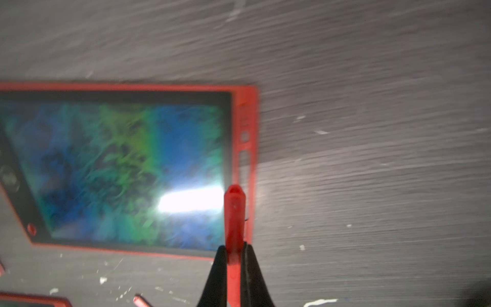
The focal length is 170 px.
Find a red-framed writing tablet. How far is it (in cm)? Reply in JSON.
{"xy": [119, 170], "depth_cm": 13.9}
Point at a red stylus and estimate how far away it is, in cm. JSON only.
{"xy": [233, 212], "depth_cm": 8.0}
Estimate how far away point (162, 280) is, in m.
0.18
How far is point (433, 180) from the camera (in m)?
0.12
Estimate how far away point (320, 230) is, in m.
0.14
